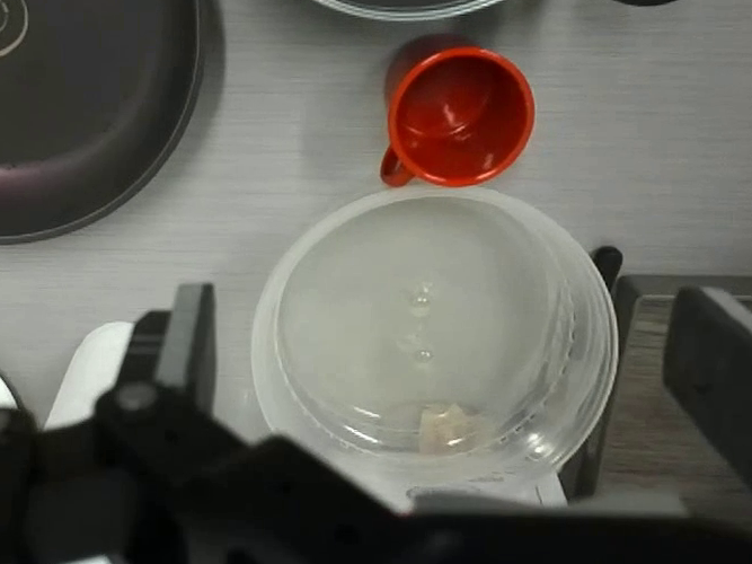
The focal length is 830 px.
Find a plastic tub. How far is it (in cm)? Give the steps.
Location: (423, 311)
Endpoints: (250, 344), (617, 347)
Size in the image = sqrt((617 - 250)^2 + (347 - 344)^2) = 367 px
Physical size: about 27.5 cm
Depth = focal length * physical size / size in the image = 830 * 27.5 / 367 = 62.2 cm
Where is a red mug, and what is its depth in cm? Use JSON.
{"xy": [462, 117], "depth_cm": 59.9}
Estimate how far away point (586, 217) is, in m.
0.633
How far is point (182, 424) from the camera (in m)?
0.109
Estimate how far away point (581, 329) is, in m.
0.609
